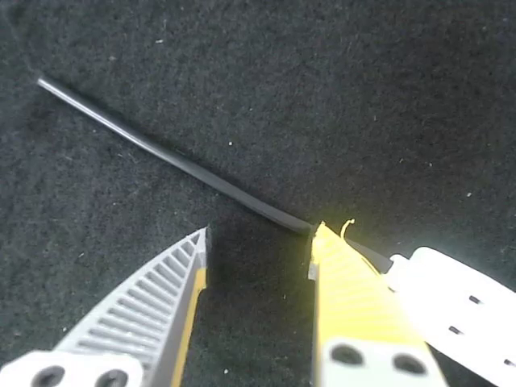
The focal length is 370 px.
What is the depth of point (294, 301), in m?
0.13
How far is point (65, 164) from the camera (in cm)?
12.2
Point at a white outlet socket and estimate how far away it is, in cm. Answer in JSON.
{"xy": [459, 297], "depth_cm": 11.8}
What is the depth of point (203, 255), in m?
0.11
